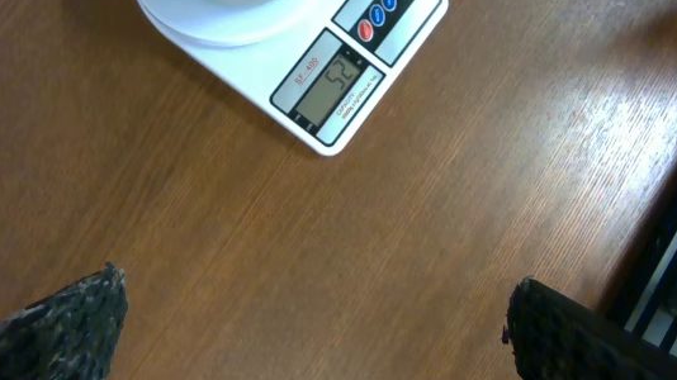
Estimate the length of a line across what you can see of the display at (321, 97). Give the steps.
True size ≈ 5.1 cm
Edge pixels: (306, 118), (349, 62)
Size in pixels = √((349 − 306)² + (118 − 62)²) = 71 px
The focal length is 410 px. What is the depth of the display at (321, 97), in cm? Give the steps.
Distance = focal length × true size ÷ size in pixels = 410 × 5.1 ÷ 71 = 29.5 cm
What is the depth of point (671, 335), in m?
0.29
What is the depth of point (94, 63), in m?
0.31
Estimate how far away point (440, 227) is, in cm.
30.1
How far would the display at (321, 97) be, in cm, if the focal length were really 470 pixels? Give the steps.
Distance = focal length × true size ÷ size in pixels = 470 × 5.1 ÷ 71 = 33.8 cm
